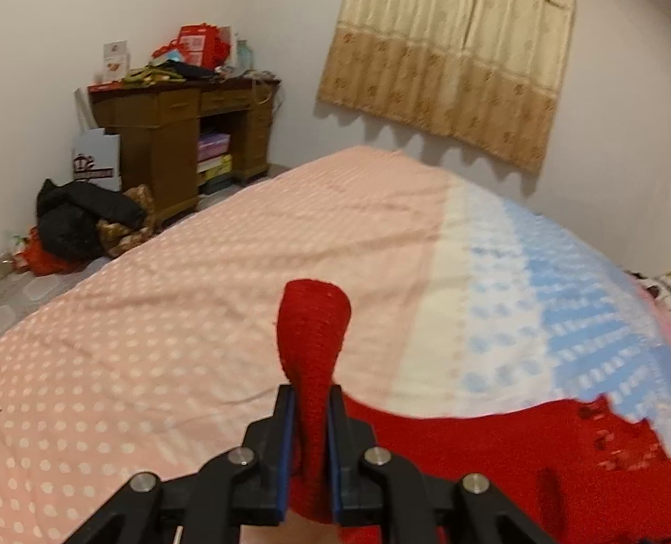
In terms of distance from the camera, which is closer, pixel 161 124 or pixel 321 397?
pixel 321 397

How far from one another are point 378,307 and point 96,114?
174.0 cm

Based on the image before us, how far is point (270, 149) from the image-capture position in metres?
2.233

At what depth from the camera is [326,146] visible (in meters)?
2.113

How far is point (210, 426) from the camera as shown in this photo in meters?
0.208

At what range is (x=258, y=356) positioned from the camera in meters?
0.276

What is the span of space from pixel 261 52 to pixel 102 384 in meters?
2.388

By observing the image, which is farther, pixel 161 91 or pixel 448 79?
pixel 448 79

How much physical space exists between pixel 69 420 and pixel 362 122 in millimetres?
2137

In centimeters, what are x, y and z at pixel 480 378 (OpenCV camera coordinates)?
(17.4, 11.9, 33.1)

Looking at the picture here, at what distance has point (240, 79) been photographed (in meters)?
1.532

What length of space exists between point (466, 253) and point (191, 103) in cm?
140.3

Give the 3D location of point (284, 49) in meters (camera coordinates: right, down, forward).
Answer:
(-0.308, -1.576, 1.803)

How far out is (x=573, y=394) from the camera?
0.334m

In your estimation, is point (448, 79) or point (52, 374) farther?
point (448, 79)

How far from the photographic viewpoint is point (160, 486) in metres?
0.054

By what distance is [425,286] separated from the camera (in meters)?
0.450

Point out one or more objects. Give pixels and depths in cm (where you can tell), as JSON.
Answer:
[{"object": "wooden desk", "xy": [183, 131], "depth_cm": 131.4}, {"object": "curtain", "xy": [449, 53]}, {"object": "bed cover", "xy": [162, 324], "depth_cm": 27.4}]
